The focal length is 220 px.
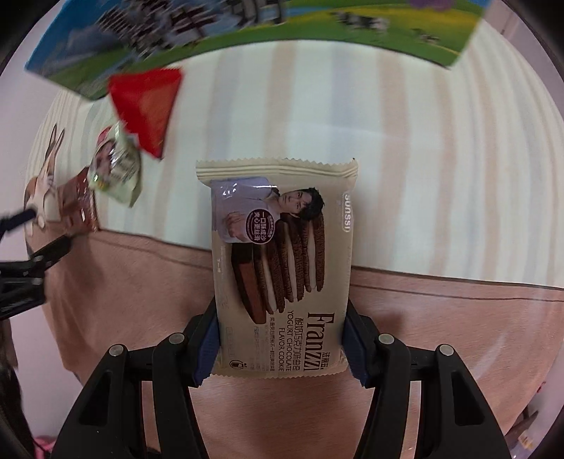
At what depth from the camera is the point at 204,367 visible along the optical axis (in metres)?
0.069

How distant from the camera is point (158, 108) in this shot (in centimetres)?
11.9

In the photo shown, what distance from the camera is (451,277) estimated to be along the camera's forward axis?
0.319 feet

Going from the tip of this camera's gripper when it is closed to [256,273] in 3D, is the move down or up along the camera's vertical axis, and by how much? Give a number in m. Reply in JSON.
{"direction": "up", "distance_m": 0.021}

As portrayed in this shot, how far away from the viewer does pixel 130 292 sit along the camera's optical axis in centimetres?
14.1

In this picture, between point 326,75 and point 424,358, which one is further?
point 326,75

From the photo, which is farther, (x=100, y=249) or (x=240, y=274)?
(x=100, y=249)

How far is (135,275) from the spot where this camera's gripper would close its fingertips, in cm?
11.3

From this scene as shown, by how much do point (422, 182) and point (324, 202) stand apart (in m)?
0.060

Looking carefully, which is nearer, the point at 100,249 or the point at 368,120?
the point at 368,120

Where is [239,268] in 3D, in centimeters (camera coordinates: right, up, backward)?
(-1.7, -1.3, -9.0)

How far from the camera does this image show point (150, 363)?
2.37 inches

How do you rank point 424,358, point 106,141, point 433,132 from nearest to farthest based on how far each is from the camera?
point 424,358 < point 433,132 < point 106,141

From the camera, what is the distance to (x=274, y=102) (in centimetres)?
10.6

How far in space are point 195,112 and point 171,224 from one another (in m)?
0.074

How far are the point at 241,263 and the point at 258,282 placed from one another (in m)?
0.011

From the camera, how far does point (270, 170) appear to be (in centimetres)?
8.8

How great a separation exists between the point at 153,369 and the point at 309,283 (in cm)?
7.1

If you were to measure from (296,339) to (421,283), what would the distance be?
7.5cm

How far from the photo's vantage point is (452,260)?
96mm

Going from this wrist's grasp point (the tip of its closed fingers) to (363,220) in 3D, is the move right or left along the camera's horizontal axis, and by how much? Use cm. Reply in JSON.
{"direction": "right", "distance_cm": 4.1}

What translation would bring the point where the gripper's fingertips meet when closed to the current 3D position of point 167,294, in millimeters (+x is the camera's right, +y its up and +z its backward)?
(-80, -4, -4)

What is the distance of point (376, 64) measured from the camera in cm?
9.0

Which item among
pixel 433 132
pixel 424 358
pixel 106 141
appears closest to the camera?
pixel 424 358

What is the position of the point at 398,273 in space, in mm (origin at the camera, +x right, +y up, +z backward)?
(64, -20, -105)

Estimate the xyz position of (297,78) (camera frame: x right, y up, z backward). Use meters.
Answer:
(0.010, 0.091, -0.102)

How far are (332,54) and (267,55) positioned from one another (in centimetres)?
4.1
